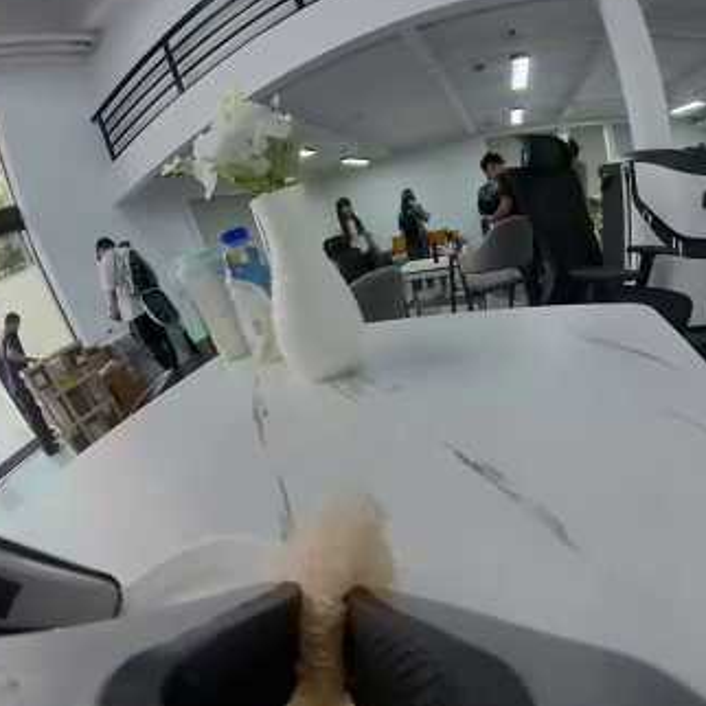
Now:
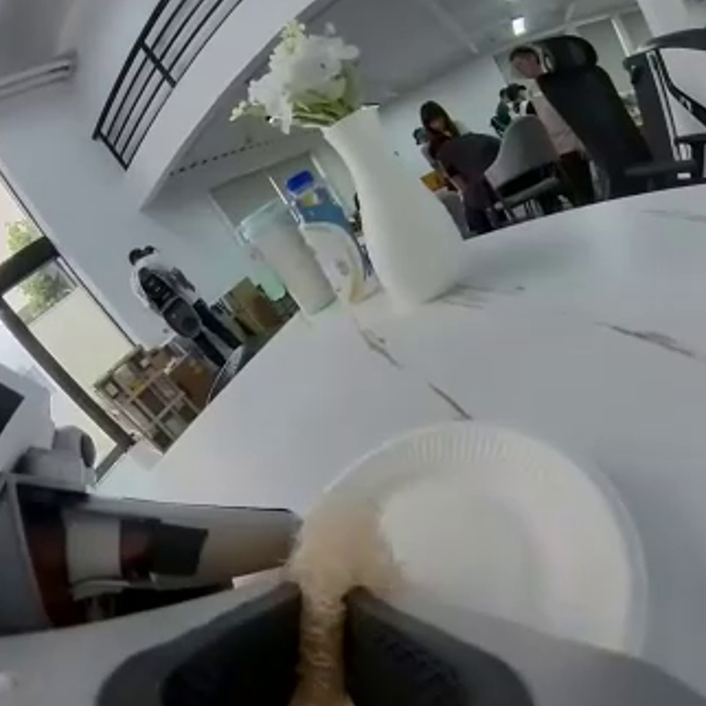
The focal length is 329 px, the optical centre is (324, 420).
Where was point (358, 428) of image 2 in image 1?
[205, 502]
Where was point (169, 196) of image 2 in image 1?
[148, 197]
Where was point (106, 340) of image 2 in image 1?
[48, 327]
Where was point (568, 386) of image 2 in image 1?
[387, 508]
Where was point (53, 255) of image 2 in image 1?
[19, 227]
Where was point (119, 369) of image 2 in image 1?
[53, 360]
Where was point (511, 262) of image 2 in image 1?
[408, 356]
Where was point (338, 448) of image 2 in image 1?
[183, 518]
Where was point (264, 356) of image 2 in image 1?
[171, 395]
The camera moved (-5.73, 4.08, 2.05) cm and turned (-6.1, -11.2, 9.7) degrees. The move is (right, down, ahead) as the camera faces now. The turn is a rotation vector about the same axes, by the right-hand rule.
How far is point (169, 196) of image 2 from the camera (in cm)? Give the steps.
Same point in image 1: (148, 197)
Lens distortion: too large to triangulate
Estimated depth ~ 383.6 cm
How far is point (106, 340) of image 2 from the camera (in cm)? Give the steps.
Same point in image 1: (48, 327)
Lens distortion: too large to triangulate
Estimated depth ~ 366.8 cm
